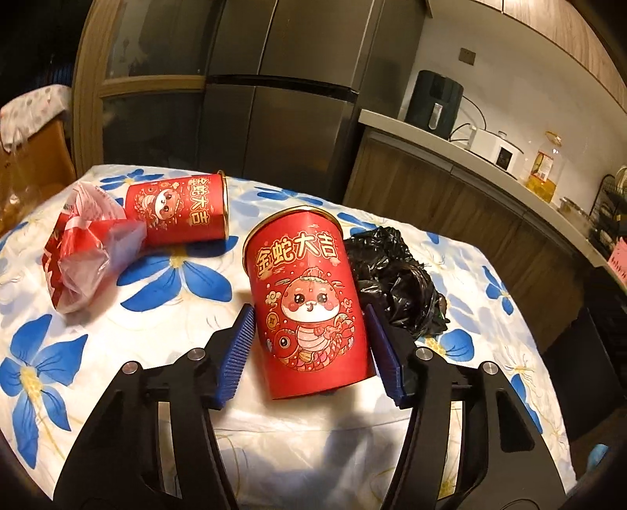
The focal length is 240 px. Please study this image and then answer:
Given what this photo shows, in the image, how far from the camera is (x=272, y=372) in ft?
0.31

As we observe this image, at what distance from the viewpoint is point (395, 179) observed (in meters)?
0.73

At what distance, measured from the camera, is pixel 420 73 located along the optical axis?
2.499ft

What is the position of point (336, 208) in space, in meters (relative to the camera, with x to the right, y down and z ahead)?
(0.036, -0.059, 0.339)

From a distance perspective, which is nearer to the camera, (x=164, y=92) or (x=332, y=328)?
(x=332, y=328)

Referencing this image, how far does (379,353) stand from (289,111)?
0.77 meters

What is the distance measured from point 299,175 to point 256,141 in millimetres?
219

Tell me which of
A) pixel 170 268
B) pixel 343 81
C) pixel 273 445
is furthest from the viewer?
pixel 343 81

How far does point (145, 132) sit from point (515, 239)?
58.37 inches

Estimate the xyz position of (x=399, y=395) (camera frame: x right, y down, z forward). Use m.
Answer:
(0.028, 0.046, 0.062)

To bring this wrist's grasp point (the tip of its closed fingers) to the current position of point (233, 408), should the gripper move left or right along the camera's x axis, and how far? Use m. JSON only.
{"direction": "left", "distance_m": 0.039}

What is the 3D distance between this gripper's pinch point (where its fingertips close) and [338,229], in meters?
0.05

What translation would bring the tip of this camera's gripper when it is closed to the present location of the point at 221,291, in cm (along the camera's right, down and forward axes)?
(-6.3, -0.6, 2.8)

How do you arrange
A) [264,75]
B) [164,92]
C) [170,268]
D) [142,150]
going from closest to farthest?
[170,268] → [264,75] → [164,92] → [142,150]

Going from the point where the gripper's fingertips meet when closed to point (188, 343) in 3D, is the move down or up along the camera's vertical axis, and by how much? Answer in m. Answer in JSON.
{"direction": "down", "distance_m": 0.020}

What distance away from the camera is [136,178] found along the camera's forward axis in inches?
10.70

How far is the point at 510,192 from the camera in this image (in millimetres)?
518

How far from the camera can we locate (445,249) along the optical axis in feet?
1.16

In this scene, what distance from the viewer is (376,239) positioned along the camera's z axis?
19.2cm

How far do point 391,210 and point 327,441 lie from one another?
780 mm

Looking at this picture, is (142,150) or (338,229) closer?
(338,229)

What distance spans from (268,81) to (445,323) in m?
0.85

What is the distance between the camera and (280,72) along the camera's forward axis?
0.62 meters

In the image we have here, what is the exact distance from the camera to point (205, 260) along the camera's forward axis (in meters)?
0.18

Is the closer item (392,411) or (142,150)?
(392,411)

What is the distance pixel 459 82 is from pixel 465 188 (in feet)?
2.44

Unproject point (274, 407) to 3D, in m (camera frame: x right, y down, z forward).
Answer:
(-0.019, 0.082, 0.104)
